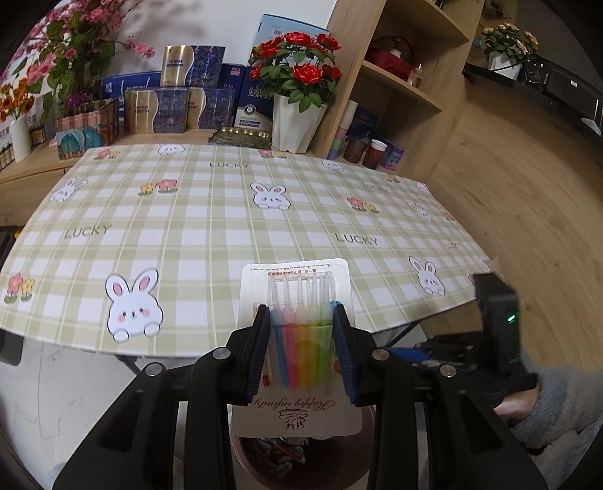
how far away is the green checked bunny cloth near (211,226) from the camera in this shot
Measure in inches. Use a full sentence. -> The green checked bunny cloth near (211,226) lies at roughly 13.1in from the camera.
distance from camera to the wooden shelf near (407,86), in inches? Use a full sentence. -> Looking through the camera, the wooden shelf near (407,86) is about 22.4in away.
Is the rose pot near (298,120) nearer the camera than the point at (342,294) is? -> No.
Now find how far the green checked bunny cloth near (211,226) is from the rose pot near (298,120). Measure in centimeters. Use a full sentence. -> The real-world distance between the rose pot near (298,120) and the green checked bunny cloth near (211,226) is approximately 48.0cm.
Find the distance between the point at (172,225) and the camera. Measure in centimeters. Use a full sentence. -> Relative to the camera, the point at (172,225) sits at a depth of 30.8cm.
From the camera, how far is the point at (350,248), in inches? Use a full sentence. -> The range from the camera to the point at (350,248) is 15.3in.
